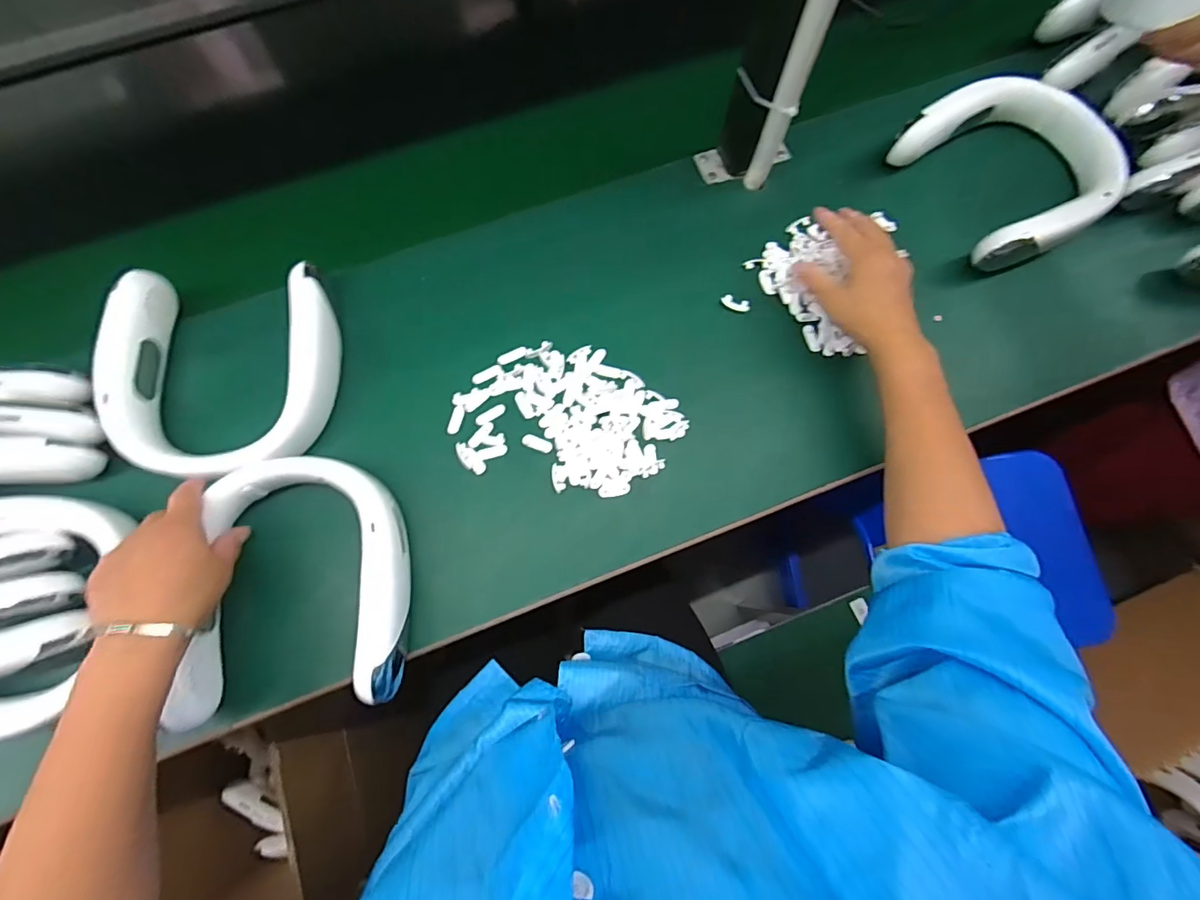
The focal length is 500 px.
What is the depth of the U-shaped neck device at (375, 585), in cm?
41.7
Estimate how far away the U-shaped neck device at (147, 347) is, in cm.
46.2
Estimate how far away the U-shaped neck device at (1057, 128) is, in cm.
52.0
